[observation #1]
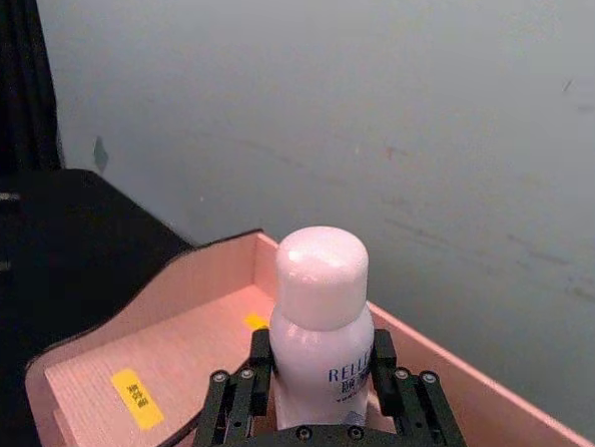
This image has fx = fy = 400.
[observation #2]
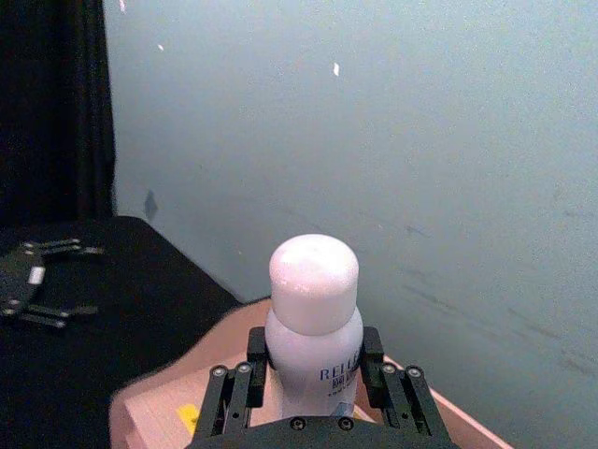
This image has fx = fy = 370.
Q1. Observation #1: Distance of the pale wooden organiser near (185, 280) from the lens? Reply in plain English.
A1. The depth is 31.2 cm.

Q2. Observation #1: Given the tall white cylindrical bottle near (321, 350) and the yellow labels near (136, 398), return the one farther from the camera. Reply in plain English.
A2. That's the yellow labels.

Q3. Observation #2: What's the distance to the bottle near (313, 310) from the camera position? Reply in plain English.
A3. I'd estimate 12.5 cm.

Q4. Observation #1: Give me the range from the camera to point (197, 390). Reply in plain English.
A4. Close to 25.7 cm.

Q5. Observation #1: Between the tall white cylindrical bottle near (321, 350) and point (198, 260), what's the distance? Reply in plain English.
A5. Around 19.8 cm.

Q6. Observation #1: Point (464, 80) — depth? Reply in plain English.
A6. Looks like 26.6 cm.

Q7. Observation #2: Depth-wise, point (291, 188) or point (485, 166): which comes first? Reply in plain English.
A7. Going with point (485, 166).

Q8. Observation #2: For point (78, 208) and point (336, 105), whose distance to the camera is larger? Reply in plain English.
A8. Point (78, 208) sits farther back.

